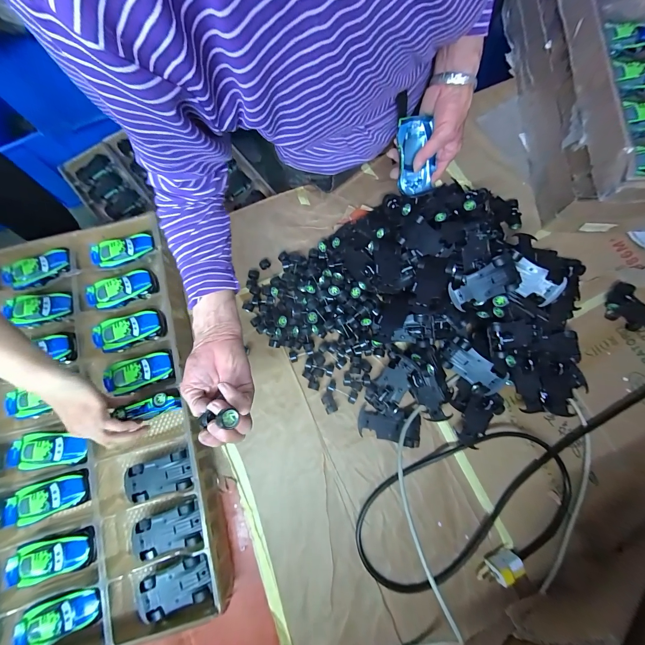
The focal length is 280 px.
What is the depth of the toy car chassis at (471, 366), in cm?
48.1
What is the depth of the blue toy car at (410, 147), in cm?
43.4
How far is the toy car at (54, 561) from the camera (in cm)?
42.1
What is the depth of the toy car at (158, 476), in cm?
44.7
